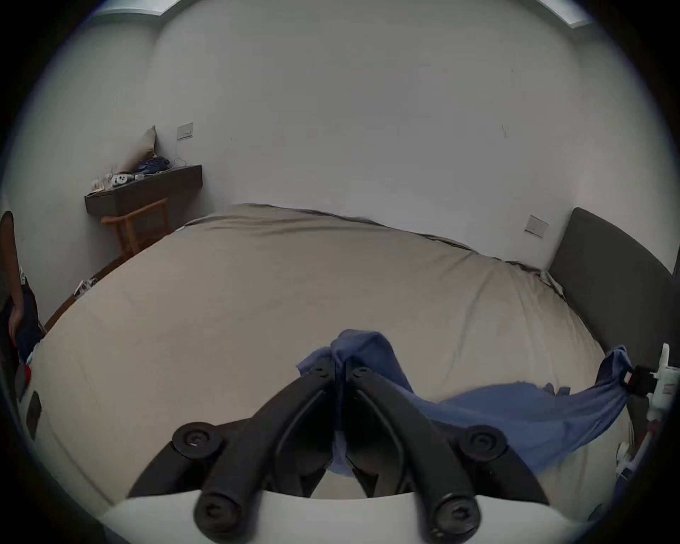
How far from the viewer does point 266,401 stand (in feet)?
0.785

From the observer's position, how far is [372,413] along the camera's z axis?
0.220ft

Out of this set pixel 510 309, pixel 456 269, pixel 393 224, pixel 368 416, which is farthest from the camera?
pixel 393 224

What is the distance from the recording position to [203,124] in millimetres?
799

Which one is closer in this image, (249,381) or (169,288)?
(249,381)

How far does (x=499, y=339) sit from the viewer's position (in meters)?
0.389

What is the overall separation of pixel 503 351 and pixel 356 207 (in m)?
0.835

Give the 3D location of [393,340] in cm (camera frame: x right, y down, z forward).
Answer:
(10.4, 13.2, 37.2)

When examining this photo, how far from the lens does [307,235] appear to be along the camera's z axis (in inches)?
29.02

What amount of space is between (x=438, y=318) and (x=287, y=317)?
346mm

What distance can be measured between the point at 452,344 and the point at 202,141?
1518mm

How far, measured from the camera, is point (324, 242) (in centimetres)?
70.8

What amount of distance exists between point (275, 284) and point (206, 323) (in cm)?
19.0

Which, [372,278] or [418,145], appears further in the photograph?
[418,145]

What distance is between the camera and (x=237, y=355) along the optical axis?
0.960 feet

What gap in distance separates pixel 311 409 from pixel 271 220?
85.5 cm

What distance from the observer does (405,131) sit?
713 millimetres

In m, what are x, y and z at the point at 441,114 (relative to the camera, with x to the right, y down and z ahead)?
(0.443, -0.695, 0.629)

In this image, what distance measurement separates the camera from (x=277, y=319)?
38.0 centimetres

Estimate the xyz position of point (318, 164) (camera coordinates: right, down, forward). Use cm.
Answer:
(-10.5, -51.5, 86.5)

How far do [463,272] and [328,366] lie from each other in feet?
2.406

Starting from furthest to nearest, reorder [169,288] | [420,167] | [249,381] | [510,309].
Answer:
[420,167] → [510,309] → [169,288] → [249,381]

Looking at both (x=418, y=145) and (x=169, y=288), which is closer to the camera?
(x=169, y=288)
